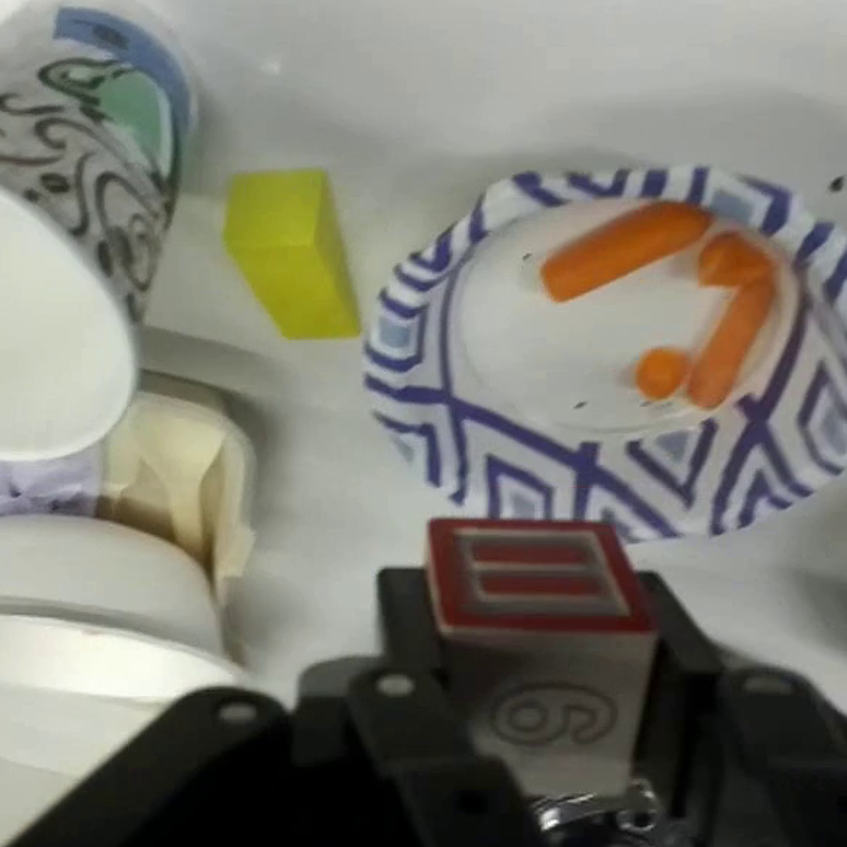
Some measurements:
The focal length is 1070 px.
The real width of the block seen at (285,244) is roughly 3.4 centimeters.
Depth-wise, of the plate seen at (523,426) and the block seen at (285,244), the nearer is the block.
